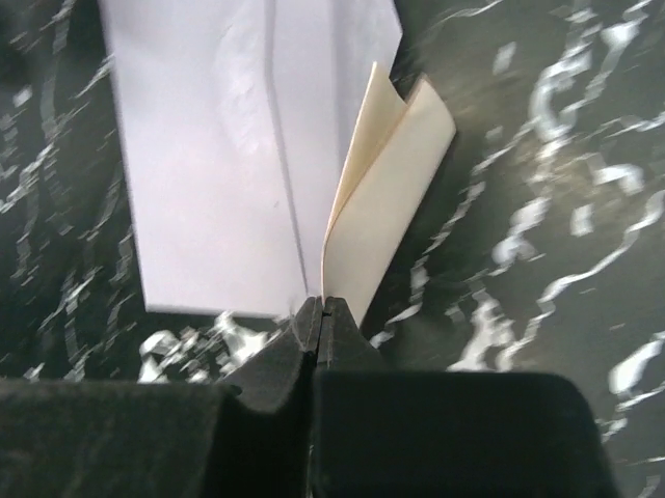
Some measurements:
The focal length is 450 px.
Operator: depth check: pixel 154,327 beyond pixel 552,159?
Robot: yes
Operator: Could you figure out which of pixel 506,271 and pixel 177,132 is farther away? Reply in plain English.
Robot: That's pixel 177,132.
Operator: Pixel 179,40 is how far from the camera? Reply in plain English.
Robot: Pixel 179,40 sits about 20.6 cm away.
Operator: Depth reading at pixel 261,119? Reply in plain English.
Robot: I'd estimate 20.2 cm.
